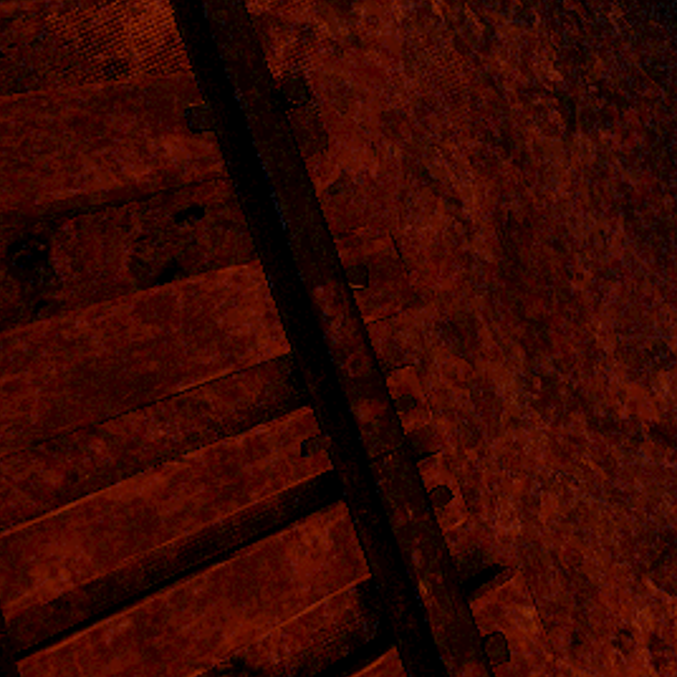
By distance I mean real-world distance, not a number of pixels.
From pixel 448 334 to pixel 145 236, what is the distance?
27.8 inches

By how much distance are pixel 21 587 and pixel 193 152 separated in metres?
0.79

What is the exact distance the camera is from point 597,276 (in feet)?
6.84

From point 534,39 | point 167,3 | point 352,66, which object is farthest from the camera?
point 534,39

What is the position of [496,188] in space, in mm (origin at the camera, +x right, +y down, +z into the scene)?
(391, -373, 1919)

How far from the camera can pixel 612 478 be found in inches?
80.2

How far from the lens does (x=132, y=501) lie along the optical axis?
1.49 m

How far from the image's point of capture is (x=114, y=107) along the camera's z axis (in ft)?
5.20

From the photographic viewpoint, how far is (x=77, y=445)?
153 centimetres

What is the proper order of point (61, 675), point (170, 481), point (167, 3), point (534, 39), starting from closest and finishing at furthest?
1. point (61, 675)
2. point (170, 481)
3. point (167, 3)
4. point (534, 39)

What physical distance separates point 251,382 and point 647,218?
1.20m

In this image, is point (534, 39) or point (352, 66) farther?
point (534, 39)

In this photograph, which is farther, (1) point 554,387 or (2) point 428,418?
(1) point 554,387

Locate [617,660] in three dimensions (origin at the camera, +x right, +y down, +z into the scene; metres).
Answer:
(0.63, 0.69, 1.88)

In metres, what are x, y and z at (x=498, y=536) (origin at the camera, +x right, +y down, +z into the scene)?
(0.37, 0.42, 1.89)

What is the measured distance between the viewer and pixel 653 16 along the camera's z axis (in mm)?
2378

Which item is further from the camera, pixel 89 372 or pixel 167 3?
pixel 167 3

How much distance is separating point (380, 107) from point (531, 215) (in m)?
0.48

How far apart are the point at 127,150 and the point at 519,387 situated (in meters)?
1.04

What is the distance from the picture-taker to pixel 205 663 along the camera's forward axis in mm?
1491

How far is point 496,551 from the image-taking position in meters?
1.88

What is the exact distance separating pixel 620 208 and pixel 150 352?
4.25 feet

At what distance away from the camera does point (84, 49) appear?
5.27ft
